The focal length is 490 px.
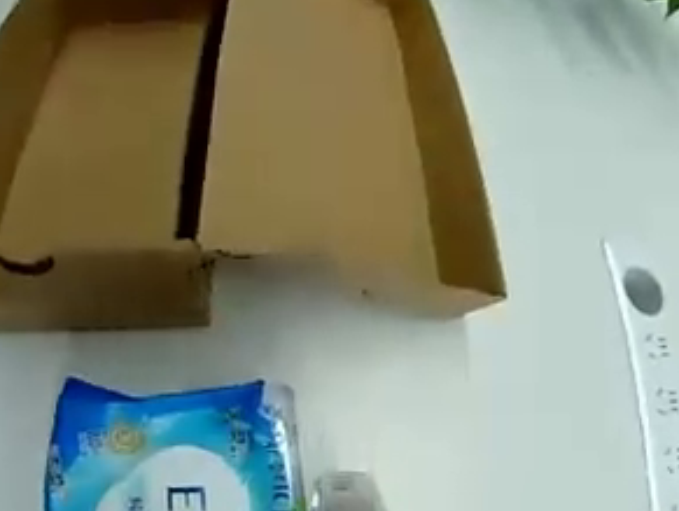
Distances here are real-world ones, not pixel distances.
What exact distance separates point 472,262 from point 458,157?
7.2cm

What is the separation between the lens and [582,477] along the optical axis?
0.831 ft

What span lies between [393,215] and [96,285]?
168 mm

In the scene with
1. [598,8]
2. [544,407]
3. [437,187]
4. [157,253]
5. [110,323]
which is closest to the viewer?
[157,253]

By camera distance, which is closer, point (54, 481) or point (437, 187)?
point (54, 481)

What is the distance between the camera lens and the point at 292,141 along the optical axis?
9.79 inches

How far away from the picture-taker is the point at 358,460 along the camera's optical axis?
9.49 inches

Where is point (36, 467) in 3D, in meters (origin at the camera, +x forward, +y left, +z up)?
(0.210, 0.165, -0.105)

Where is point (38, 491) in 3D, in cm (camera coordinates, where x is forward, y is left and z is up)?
(20.5, 16.3, -11.6)

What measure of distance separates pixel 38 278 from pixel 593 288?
1.111 feet

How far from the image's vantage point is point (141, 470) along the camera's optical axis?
19.3cm

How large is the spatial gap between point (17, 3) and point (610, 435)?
49.2cm

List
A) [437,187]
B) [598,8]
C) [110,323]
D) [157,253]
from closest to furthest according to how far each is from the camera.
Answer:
[157,253], [110,323], [437,187], [598,8]

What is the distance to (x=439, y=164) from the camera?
12.37 inches

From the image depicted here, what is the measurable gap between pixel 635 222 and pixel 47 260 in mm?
409

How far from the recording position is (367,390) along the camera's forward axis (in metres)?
0.260

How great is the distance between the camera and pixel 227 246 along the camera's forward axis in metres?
0.195

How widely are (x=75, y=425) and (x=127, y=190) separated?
158 mm

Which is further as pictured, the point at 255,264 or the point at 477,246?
the point at 477,246

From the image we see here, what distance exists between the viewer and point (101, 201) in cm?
28.8

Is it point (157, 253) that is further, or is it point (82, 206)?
point (82, 206)

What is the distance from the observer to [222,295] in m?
0.273

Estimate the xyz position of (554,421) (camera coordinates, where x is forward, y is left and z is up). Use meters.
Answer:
(0.268, -0.131, -0.097)
